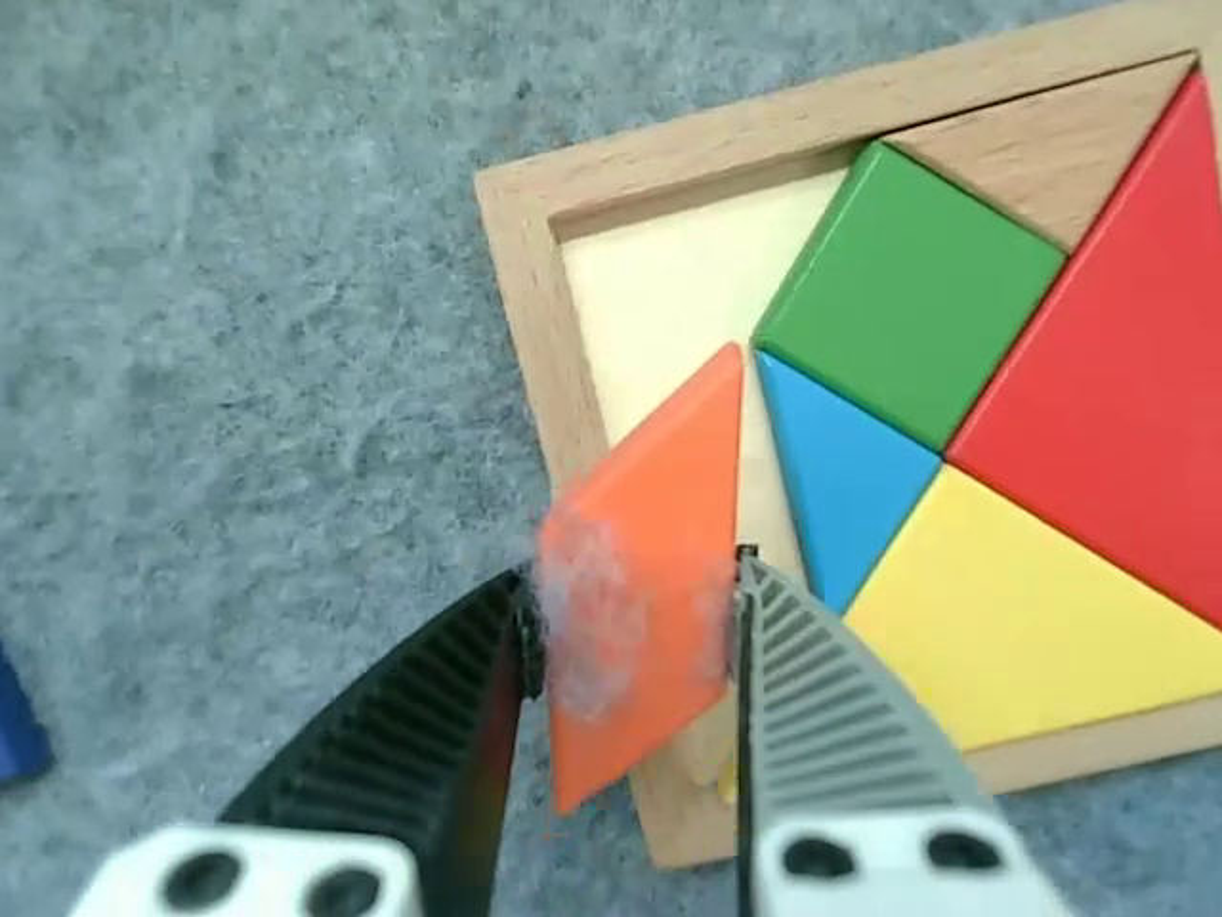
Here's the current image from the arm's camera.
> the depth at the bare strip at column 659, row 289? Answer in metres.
That's 0.141m.
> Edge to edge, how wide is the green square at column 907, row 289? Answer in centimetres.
3.5cm or so.
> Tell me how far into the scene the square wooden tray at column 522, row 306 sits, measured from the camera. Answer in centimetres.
It's 13.6cm away.
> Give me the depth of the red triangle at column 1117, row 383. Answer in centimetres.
That's 13.5cm.
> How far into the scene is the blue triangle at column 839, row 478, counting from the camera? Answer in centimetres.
Depth: 13.8cm.
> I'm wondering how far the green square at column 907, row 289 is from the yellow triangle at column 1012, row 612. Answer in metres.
0.055m or so.
